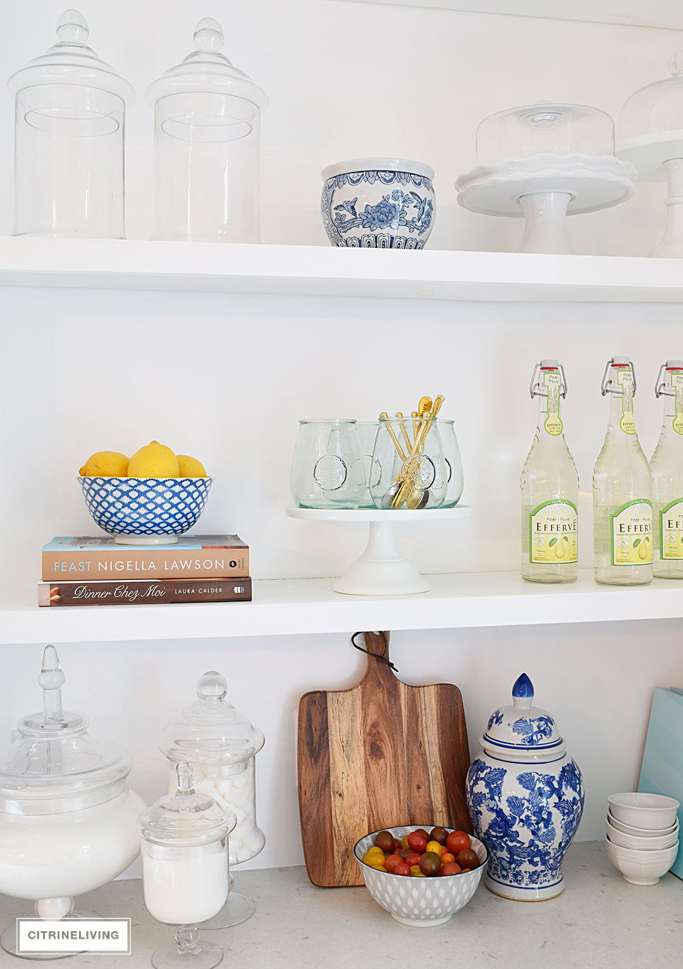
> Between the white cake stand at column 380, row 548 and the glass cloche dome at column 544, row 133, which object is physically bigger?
white cake stand
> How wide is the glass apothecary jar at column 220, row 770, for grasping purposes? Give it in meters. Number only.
0.12
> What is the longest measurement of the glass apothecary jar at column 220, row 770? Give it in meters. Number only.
0.32
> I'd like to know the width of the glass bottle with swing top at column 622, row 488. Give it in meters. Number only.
0.08
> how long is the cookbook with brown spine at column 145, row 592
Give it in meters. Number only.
0.26
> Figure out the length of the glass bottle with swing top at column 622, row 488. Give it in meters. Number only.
0.32
